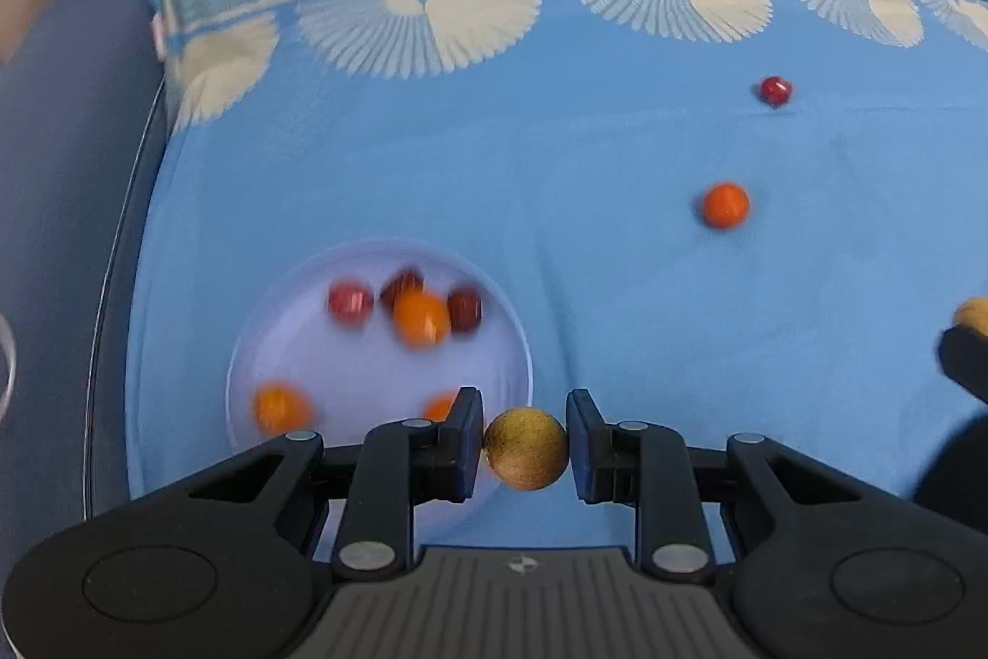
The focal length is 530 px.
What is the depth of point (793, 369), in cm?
34.1
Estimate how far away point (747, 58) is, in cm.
51.2
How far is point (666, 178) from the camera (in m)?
0.429
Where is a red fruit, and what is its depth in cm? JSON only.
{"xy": [774, 91], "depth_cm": 46.2}
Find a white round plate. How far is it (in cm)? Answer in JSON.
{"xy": [271, 324], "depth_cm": 33.9}
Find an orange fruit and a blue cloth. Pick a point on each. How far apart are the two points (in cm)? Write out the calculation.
Orange fruit: pixel (726, 205), depth ≈ 38.9 cm
Blue cloth: pixel (472, 166), depth ≈ 43.6 cm
Difference in the image plane ≈ 20.3 cm
Depth difference = 43.6 - 38.9 = 4.7 cm
Straight-line distance = sqrt(difference in the image plane^2 + depth difference^2) = sqrt(20.3^2 + 4.7^2) = 20.8 cm
